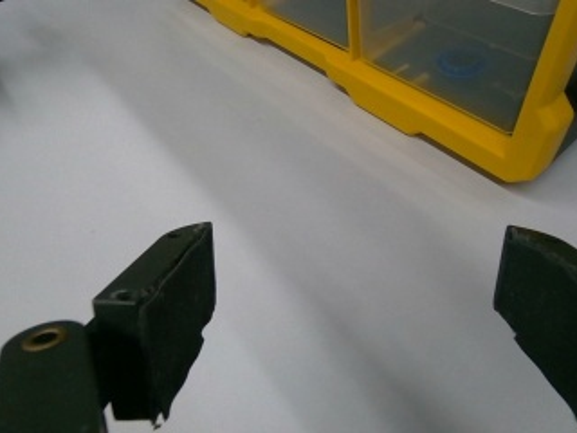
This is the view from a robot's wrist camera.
Q: I need the actual distance from pixel 69,31 to pixel 287,130, not the on-screen one.
A: approximately 304 mm
Q: I need the actual distance from pixel 554,405 to pixel 316,53, not the on-screen one.
A: approximately 245 mm
Q: I need the actual distance from pixel 240,305 to pixel 455,71, not the on-screen one.
A: approximately 163 mm
